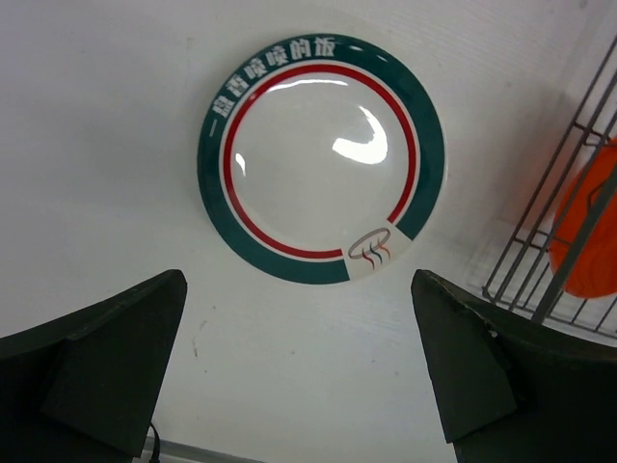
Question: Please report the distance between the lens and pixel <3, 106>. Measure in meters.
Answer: It's 0.29m away.

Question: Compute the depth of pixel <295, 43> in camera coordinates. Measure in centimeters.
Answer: Its depth is about 27cm.

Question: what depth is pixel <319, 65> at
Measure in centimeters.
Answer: The camera is 28cm from pixel <319, 65>.

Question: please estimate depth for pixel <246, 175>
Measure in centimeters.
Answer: The camera is 31cm from pixel <246, 175>.

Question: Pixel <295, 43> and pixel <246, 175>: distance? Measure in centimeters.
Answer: Looks like 11cm.

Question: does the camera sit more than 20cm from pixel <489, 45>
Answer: Yes.

